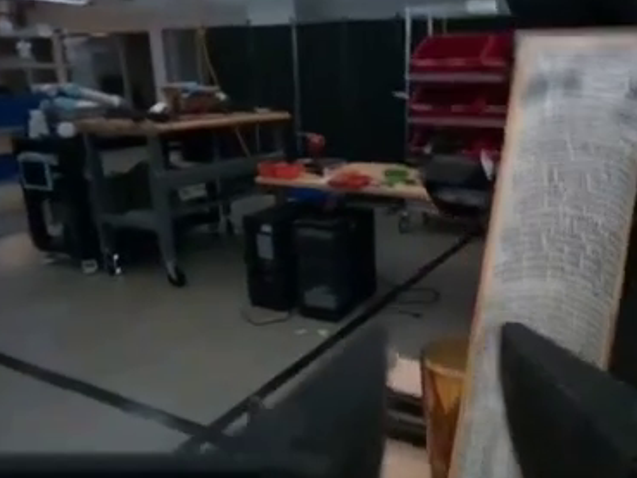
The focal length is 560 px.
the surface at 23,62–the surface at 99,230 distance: 2.18 meters.
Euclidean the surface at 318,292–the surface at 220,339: 0.54 meters.
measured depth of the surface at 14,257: 4.16 meters.
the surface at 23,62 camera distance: 5.00 meters.
